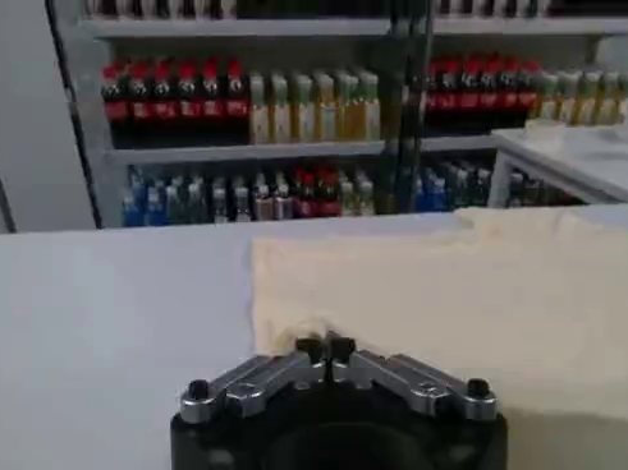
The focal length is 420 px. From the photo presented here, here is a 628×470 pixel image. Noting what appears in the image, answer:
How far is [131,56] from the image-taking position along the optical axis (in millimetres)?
1457

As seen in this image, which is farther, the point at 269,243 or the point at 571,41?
the point at 571,41

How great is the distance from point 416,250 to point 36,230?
1.977 meters

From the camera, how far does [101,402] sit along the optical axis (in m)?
0.331

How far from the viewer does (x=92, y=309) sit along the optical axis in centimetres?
44.2

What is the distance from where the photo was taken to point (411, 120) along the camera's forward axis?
4.262 ft

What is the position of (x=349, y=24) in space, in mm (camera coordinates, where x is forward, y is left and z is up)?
(1261, -105, 624)

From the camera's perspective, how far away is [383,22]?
127.7 cm

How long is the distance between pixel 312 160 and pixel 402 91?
0.431 meters

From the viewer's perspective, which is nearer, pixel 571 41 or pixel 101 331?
pixel 101 331

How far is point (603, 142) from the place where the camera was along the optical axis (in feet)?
3.831

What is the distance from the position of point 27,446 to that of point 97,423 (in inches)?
1.85

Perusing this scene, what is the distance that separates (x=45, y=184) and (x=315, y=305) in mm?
1866

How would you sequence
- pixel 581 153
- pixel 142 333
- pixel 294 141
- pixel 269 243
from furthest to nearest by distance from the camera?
pixel 294 141, pixel 581 153, pixel 269 243, pixel 142 333

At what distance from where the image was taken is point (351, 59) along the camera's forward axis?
160.0cm

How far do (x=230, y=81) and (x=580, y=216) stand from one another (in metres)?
0.992

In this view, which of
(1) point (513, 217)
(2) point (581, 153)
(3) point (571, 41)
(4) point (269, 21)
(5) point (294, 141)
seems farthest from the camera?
(3) point (571, 41)

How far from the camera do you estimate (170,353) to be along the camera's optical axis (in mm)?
387

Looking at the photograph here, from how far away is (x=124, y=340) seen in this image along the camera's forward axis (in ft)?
1.311

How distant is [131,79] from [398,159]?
0.841 m

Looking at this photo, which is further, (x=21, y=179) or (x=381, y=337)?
(x=21, y=179)

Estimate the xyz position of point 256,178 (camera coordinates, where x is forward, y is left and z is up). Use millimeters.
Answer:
(1518, 208, 204)

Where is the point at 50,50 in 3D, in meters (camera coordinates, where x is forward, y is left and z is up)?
(1.646, 1.054, 0.738)
